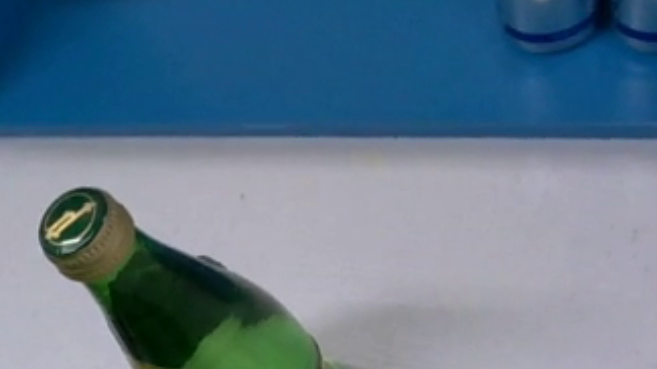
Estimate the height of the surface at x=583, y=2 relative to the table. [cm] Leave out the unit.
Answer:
4.1
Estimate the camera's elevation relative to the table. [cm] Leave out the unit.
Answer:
35.1
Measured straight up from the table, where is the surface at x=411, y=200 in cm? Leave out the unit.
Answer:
0.0
